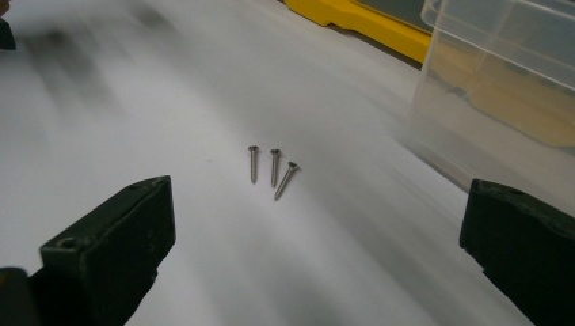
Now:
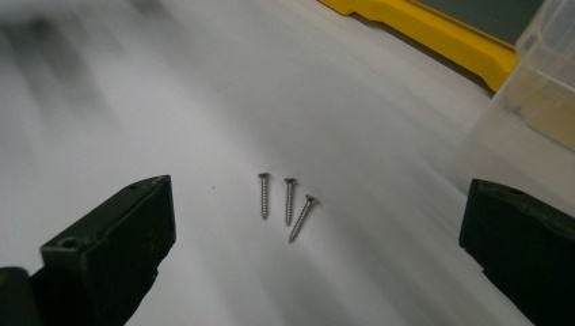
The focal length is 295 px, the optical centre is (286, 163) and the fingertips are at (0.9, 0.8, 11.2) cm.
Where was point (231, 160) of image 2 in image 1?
[224, 139]
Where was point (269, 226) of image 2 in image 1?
[257, 188]
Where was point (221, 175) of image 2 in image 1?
[216, 151]
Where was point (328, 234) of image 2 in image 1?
[308, 193]
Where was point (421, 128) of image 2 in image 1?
[385, 110]
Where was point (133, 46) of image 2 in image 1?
[139, 53]
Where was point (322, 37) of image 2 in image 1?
[303, 43]
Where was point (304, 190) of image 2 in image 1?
[286, 160]
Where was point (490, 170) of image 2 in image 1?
[440, 139]
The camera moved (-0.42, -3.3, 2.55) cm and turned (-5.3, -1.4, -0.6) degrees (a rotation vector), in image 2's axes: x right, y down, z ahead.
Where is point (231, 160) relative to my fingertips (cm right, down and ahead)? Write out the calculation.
In image 1: (224, 139)
Lens distortion: small
Corrected for the turn = (224, 139) rotated by (5.3, 1.4, 0.6) degrees = (231, 111)
Shift in y = 111 - 160 = -49 px
Pixels from centre = 111 - 163 = -52 px
Depth = (focal length * move down - pixels from centre * move ahead) / shift = (295 * (-3.3) - (-52) * 2.55) / (-49) = (-973.5 - (-132.6)) / (-49) = -840.9 / (-49) = 17.2 cm
Right of the camera = (x - centre x) * depth / focal length = (231 - 286) * 17.2 / 295 = -3.2 cm
Down from the camera = (y - centre y) * depth / focal length = (160 - 163) * 17.2 / 295 = -0.2 cm
From the fingertips = (right, down, depth) - fingertips = (-3.2, -0.2, 17.2) - (0.9, 0.8, 11.2) = (-4.1, -1.0, 6.0) cm
If I closed now, would that point be between the fingertips? no
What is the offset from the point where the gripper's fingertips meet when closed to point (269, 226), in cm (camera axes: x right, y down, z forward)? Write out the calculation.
In image 1: (257, 188)
Lens distortion: small
Corrected for the turn = (257, 188) rotated by (5.3, 1.4, 0.6) degrees = (264, 160)
Shift in y = 160 - 226 = -66 px
Pixels from centre = 160 - 163 = -3 px
Depth = (focal length * move down - pixels from centre * move ahead) / shift = (295 * (-3.3) - (-3) * 2.55) / (-66) = (-973.5 - (-7.65)) / (-66) = -965.85 / (-66) = 14.6 cm
Right of the camera = (x - centre x) * depth / focal length = (269 - 286) * 14.6 / 295 = -0.8 cm
Down from the camera = (y - centre y) * depth / focal length = (226 - 163) * 14.6 / 295 = 3.1 cm
From the fingertips = (right, down, depth) - fingertips = (-0.8, 3.1, 14.6) - (0.9, 0.8, 11.2) = (-1.7, 2.3, 3.4) cm
If I closed now, would that point be between the fingertips? no
